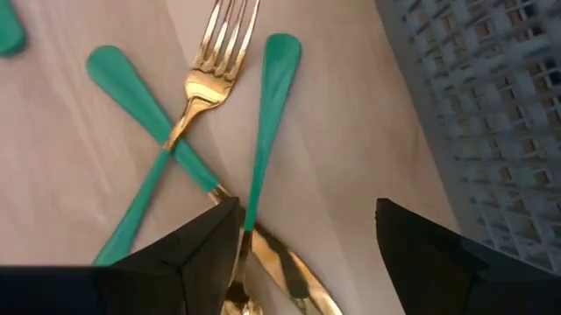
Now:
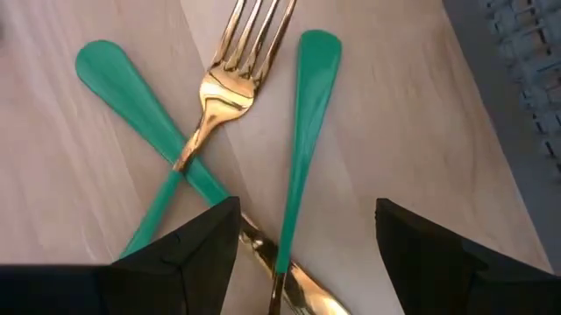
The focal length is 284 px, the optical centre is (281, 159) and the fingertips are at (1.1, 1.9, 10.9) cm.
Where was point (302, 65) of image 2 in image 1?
[267, 66]
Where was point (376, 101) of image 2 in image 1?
[332, 93]
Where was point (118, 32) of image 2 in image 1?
[121, 39]
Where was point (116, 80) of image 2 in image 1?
[118, 78]
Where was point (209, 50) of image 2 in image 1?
[192, 52]
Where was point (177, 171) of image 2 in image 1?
[166, 150]
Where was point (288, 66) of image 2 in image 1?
[258, 61]
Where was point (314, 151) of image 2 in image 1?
[275, 139]
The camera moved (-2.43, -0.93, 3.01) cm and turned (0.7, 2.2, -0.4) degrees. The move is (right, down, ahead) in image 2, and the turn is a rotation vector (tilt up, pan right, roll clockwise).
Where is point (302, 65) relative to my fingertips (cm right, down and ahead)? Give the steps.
In image 1: (267, 66)
Lens distortion: small
Corrected for the turn = (267, 66) rotated by (-0.7, -2.2, 0.4) degrees = (257, 69)
Shift in x = 257 − 302 = -45 px
Pixels from centre = 257 − 281 = -24 px
Depth = (focal length × move right − pixels from centre × move ahead) ÷ shift = (284 × (-2.43) − (-24) × 3.01) ÷ (-45) = (-690.12 − (-72.24)) ÷ (-45) = -617.88 ÷ (-45) = 13.7 cm
Right of the camera = (x − centre x) × depth ÷ focal length = (302 − 281) × 13.7 ÷ 284 = 1.0 cm
Down from the camera = (y − centre y) × depth ÷ focal length = (65 − 159) × 13.7 ÷ 284 = -4.5 cm
From the fingertips = (right, down, depth) − fingertips = (1.0, -4.5, 13.7) − (1.1, 1.9, 10.9) = (-0.1, -6.4, 2.8) cm
Would the fingertips close on that exact spot? no
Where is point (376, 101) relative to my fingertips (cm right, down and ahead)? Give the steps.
In image 1: (332, 93)
Lens distortion: small
Corrected for the turn = (332, 93) rotated by (-0.7, -2.2, 0.4) degrees = (321, 97)
Shift in x = 321 − 376 = -55 px
Pixels from centre = 321 − 281 = 40 px
Depth = (focal length × move right − pixels from centre × move ahead) ÷ shift = (284 × (-2.43) − 40 × 3.01) ÷ (-55) = (-690.12 − 120.4) ÷ (-55) = -810.52 ÷ (-55) = 14.7 cm
Right of the camera = (x − centre x) × depth ÷ focal length = (376 − 281) × 14.7 ÷ 284 = 4.9 cm
Down from the camera = (y − centre y) × depth ÷ focal length = (101 − 159) × 14.7 ÷ 284 = -3.0 cm
From the fingertips = (right, down, depth) − fingertips = (4.9, -3.0, 14.7) − (1.1, 1.9, 10.9) = (3.8, -4.9, 3.8) cm
Would the fingertips close on that exact spot? no
